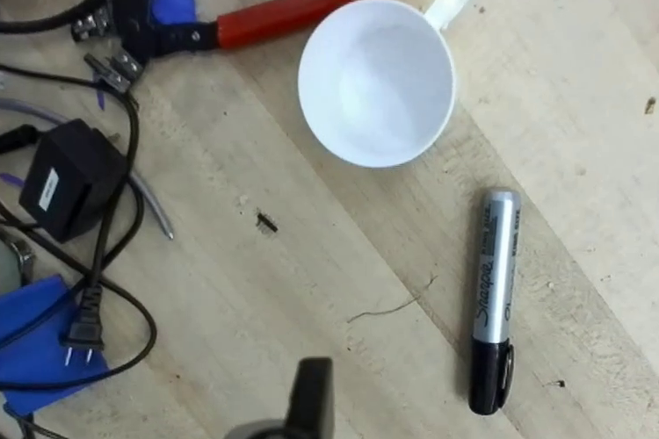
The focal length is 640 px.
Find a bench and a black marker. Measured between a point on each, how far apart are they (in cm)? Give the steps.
Bench: pixel (648, 278), depth ≈ 37.9 cm
Black marker: pixel (495, 291), depth ≈ 37.4 cm
Offset in the image plane ≈ 9.1 cm
Depth offset = 37.9 − 37.4 = 0.5 cm
Total distance = √(offset in the image plane² + depth offset²) = √(9.1² + 0.5²) = 9.1 cm
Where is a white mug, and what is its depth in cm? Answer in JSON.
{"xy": [377, 85], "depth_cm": 35.6}
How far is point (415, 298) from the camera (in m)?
0.41
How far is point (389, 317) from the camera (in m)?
0.41
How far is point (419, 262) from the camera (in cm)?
39.9
